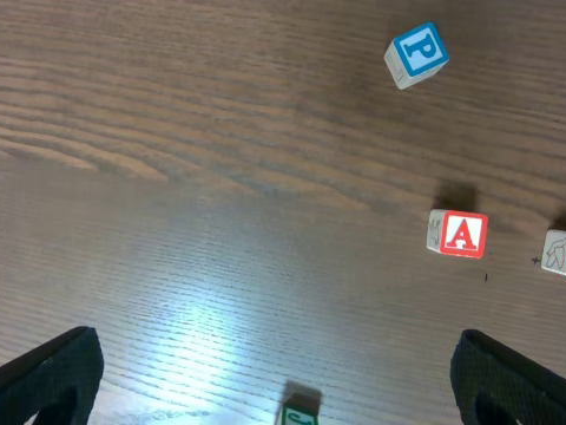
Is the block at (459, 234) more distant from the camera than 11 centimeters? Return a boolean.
true
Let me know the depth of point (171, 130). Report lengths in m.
0.30 meters
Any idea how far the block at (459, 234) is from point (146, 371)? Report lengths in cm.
26 centimeters
